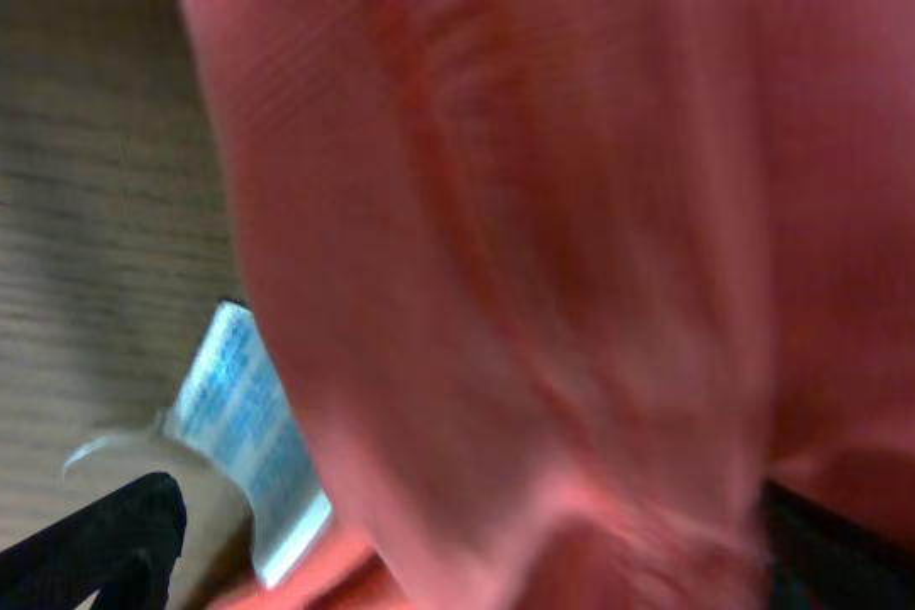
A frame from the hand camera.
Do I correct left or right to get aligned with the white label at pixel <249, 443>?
Left!
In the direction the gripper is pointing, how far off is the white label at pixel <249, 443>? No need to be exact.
Around 1 cm forward.
